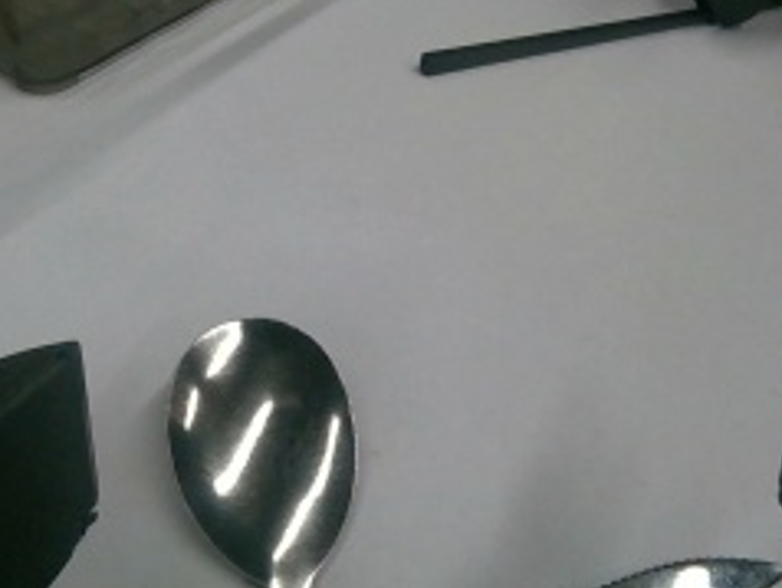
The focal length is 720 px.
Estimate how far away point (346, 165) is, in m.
0.205
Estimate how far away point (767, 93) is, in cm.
26.1
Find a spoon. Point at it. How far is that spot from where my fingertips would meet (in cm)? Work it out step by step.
Where the fingertips would meet: at (432, 366), depth ≈ 11.4 cm
Spoon: at (261, 441), depth ≈ 13.4 cm
Forward = object depth − fingertip depth = 13.4 − 11.4 = 2.0 cm
Right of the fingertips ≈ -3.0 cm
Down from the fingertips ≈ 1.6 cm
Distance = √(forward² + right² + down²) = √(2.0² + (-3.0)² + 1.6²) = 3.9 cm
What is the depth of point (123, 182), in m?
0.189
